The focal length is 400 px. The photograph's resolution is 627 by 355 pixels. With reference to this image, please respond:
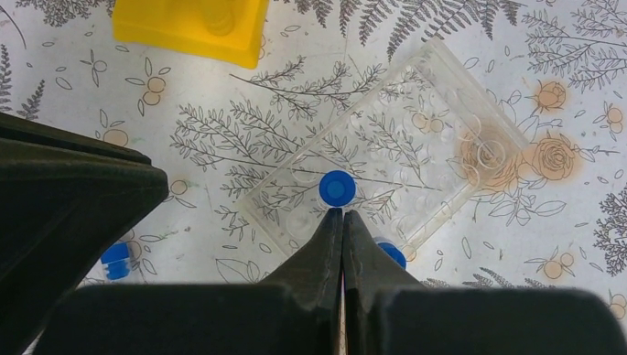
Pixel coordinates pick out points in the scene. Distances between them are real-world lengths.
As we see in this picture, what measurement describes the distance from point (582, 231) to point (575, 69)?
102 mm

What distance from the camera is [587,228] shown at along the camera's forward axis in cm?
22.8

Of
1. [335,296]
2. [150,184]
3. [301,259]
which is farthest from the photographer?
[150,184]

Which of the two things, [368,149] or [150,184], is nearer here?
[150,184]

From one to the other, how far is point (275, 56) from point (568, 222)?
0.202 metres

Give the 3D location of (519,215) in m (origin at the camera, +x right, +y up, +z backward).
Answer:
(0.123, -0.023, -0.227)

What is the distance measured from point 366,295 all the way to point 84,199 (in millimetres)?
77

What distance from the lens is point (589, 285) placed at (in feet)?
0.737

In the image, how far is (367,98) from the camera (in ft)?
0.752

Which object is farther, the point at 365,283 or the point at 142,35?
the point at 142,35

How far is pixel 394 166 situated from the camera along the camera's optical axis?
0.226 meters

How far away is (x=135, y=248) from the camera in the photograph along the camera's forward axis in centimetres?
21.8

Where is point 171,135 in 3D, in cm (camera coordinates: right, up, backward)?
(-7.7, 2.3, -22.4)

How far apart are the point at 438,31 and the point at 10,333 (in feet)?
0.778

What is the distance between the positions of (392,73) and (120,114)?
154 mm

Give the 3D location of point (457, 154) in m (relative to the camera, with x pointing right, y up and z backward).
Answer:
(0.085, 0.014, -0.228)

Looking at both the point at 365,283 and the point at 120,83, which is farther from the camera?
the point at 120,83

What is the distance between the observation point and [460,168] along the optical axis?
0.747 feet

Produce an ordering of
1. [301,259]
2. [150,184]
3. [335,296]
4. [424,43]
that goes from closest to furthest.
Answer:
[335,296] → [301,259] → [150,184] → [424,43]

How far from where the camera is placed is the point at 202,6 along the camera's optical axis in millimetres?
186

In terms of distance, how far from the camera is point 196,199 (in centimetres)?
22.1

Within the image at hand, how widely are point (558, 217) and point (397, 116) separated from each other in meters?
0.116

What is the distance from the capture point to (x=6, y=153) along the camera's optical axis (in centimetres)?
8.2
